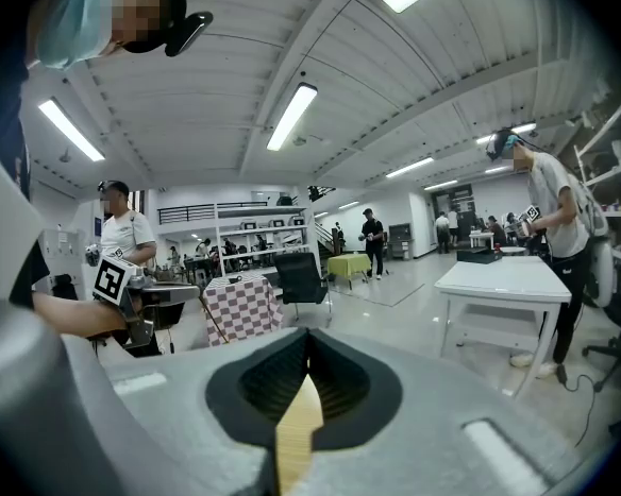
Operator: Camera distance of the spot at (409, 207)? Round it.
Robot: 509 cm
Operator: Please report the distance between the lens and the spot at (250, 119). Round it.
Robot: 195 cm
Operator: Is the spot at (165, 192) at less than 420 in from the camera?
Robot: yes
